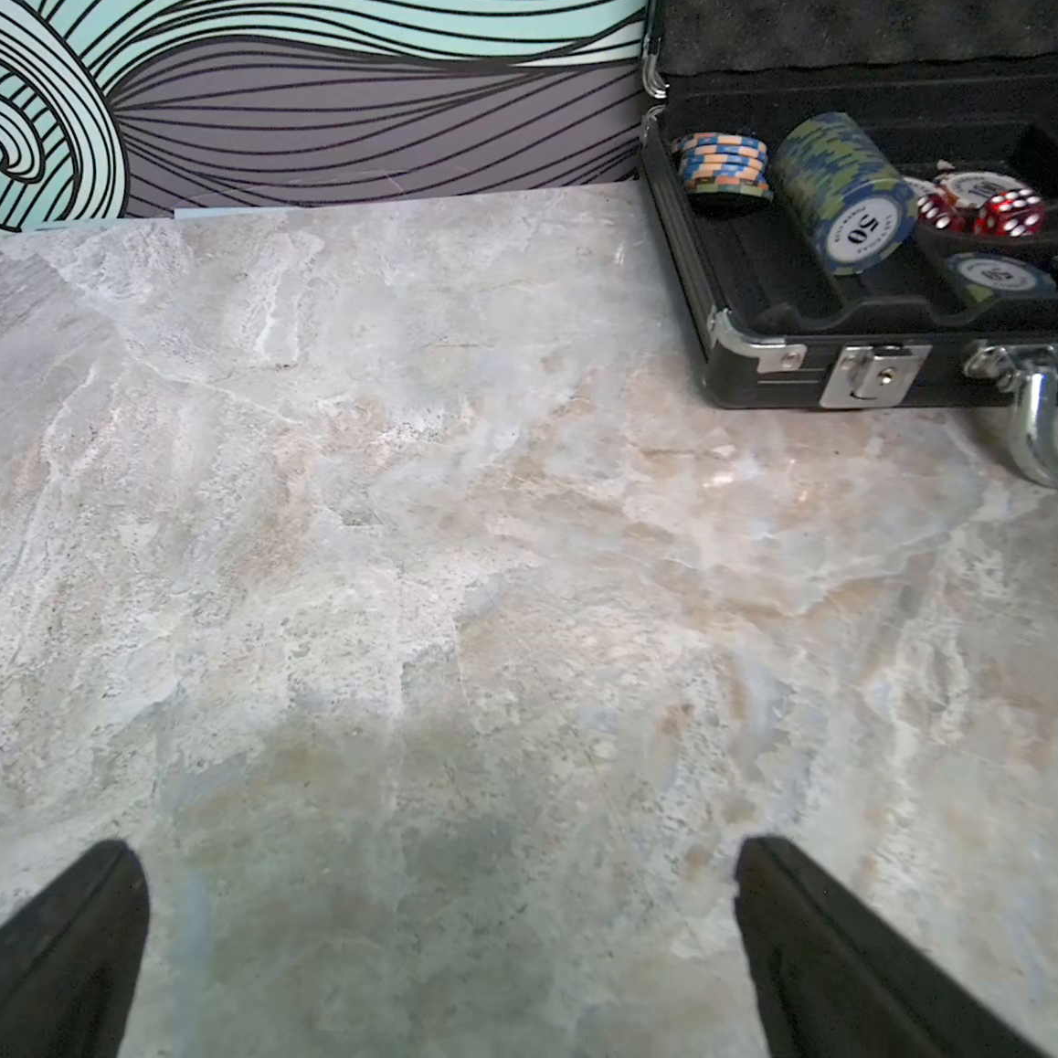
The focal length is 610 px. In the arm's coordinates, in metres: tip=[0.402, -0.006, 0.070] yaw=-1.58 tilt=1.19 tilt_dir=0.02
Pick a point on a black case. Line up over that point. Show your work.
Black case: at (1026, 58)
Spot straight below the gripper: (463, 940)
Error right in the image ~ 0.295 m
Error up in the image ~ 0.338 m
Image right, in the arm's axes = (cos(yaw), sin(yaw)) = (cos(-1.58), sin(-1.58)) = (-0.009, -1.000)
Image up, in the arm's axes = (-sin(yaw), cos(yaw)) = (1.000, -0.009)
Move = error right * image right + error up * image up = 0.295 * (-0.009, -1.000) + 0.338 * (1.000, -0.009) = (0.335, -0.298) m
Goal = tip + move = (0.402, -0.006) + (0.335, -0.298) = (0.737, -0.304) m
Length of the move = sqrt(0.335**2 + (-0.298)**2) = 0.448 m
Lined up already (within 0.02 m)? 0.448 >= 0.02, so no
